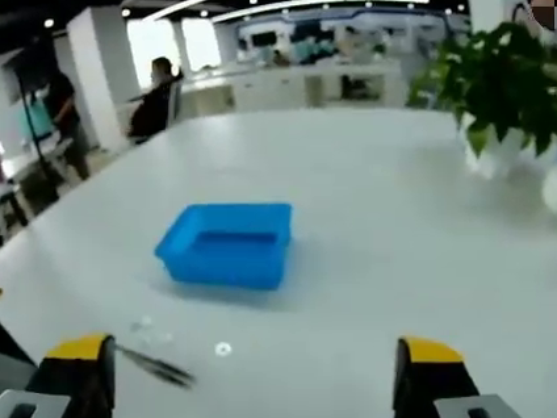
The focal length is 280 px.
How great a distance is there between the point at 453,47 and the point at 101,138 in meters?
4.365

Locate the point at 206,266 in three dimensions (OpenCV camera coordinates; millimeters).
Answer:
(-88, 72, 335)

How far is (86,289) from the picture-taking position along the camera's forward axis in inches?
13.92

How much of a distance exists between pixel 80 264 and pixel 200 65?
5.894 metres

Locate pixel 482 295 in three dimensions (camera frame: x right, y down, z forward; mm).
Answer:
(259, 108, 269)

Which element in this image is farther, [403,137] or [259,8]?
[259,8]

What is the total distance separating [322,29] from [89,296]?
18.390ft

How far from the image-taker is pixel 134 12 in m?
3.490

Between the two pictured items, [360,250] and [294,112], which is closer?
[360,250]

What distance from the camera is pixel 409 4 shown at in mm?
3956

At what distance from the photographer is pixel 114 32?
9.260 feet

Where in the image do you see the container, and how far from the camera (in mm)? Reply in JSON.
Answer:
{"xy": [223, 242], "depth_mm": 423}

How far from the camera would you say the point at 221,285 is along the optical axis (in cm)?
35.2

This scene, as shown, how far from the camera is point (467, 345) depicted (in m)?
0.223

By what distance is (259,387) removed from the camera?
229mm

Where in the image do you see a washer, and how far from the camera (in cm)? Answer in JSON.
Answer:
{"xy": [222, 350], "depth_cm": 26.8}

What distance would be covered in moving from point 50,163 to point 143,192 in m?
1.799

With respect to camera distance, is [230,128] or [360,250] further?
[230,128]

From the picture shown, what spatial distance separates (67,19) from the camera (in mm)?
2319

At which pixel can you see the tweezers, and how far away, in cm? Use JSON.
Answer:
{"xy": [151, 364], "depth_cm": 25.1}
